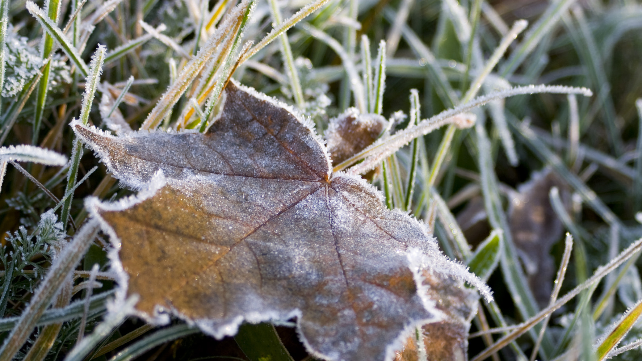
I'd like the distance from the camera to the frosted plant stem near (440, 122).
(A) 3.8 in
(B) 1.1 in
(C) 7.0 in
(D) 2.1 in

C

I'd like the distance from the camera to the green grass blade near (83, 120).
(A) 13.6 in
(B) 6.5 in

B

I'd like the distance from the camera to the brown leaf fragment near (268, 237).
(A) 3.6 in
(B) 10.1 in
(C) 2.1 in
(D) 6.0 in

D

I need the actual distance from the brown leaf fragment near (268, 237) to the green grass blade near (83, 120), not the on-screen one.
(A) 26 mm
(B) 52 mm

B

